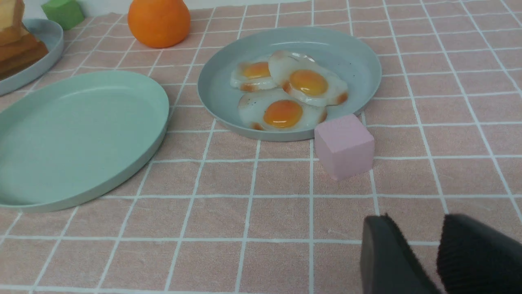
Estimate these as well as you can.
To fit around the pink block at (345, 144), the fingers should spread 4.8 centimetres.
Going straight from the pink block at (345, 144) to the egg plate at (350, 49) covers 18.4 centimetres.
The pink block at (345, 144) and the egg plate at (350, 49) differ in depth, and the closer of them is the pink block.
